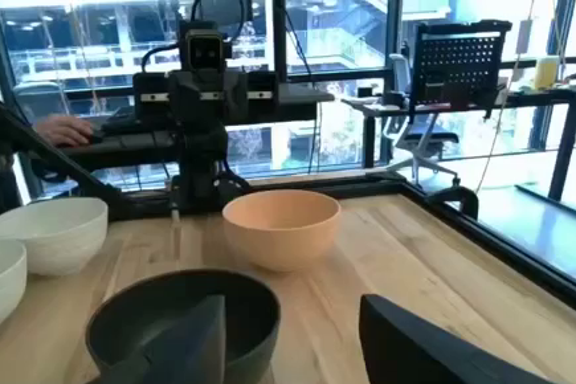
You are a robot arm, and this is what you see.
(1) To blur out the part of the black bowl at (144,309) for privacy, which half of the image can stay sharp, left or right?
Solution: right
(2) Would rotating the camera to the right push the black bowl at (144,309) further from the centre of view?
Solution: yes
